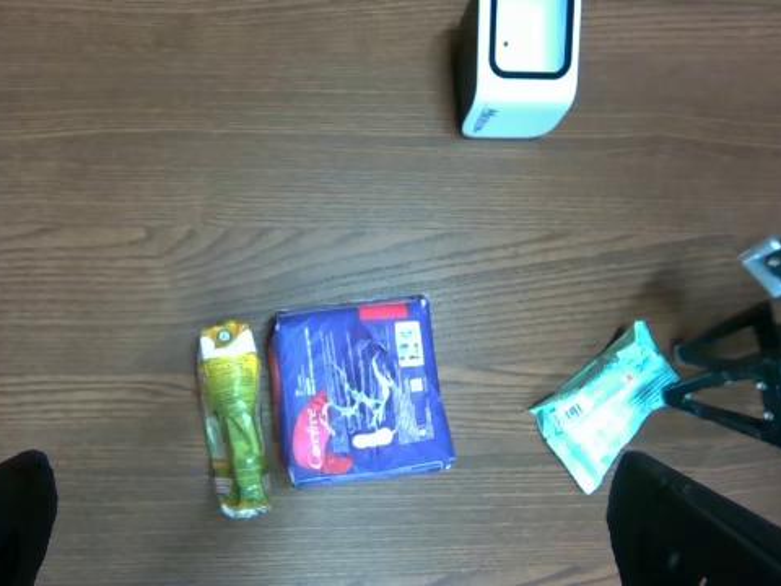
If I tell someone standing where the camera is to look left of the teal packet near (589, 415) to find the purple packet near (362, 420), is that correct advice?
Yes
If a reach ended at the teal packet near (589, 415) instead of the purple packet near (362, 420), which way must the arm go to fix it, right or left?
Left
